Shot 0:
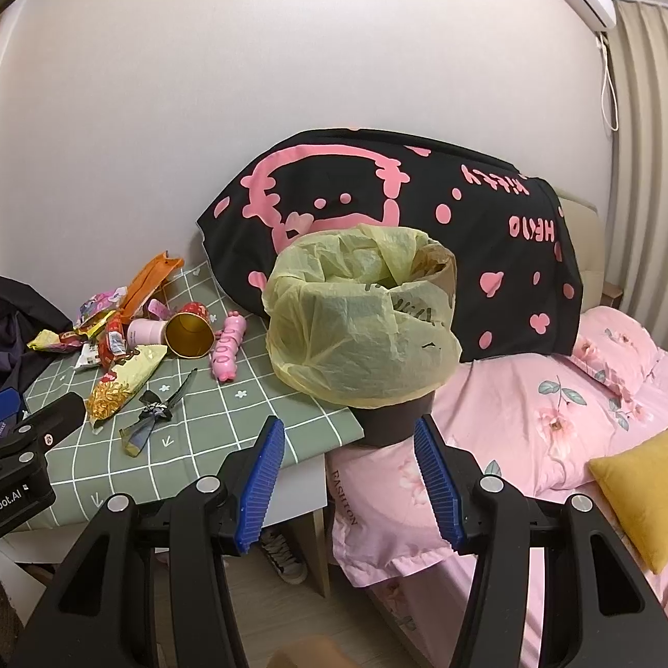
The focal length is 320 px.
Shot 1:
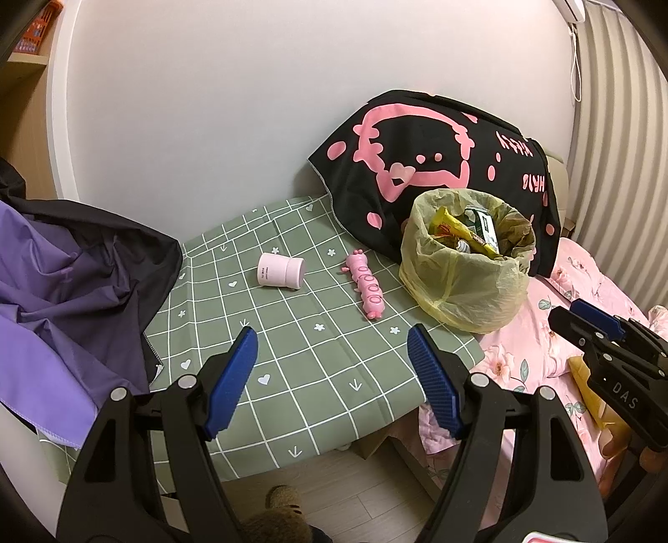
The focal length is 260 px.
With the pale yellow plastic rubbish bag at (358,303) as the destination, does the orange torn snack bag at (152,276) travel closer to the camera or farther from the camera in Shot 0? Closer.
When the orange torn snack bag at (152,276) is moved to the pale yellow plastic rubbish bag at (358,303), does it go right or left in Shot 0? Right.
